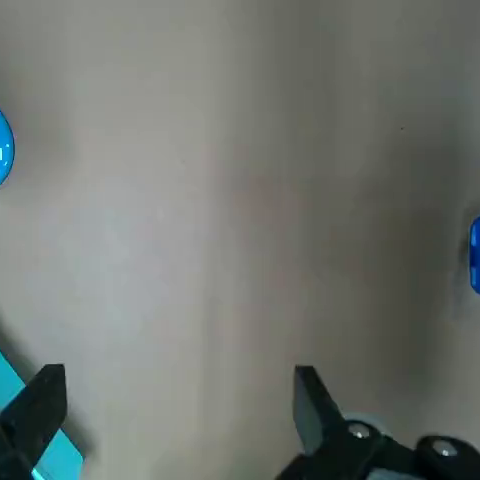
Query: right shift needed to reach the screw at (442, 447)?
Options: No | Yes
Result: Yes
